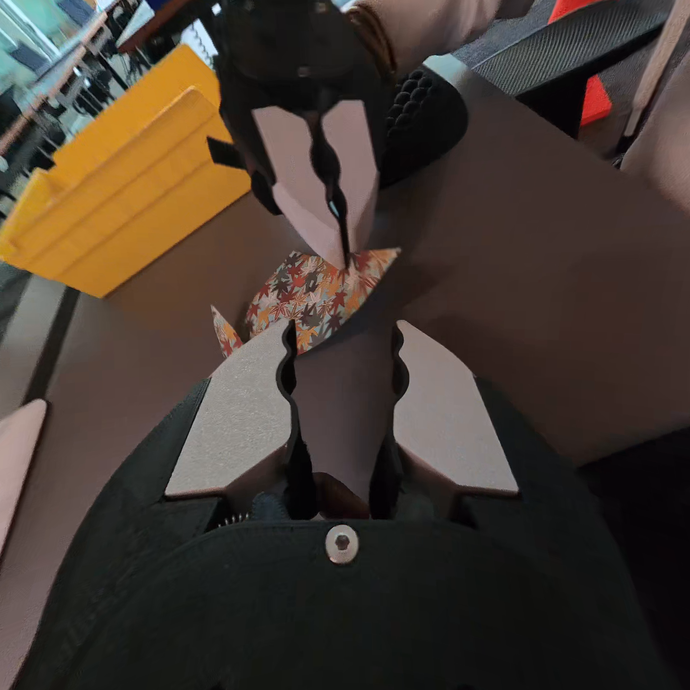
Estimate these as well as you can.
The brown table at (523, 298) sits 166 mm from the camera.
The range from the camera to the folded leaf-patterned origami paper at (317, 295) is 197 mm.
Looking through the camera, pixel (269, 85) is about 153 mm away.
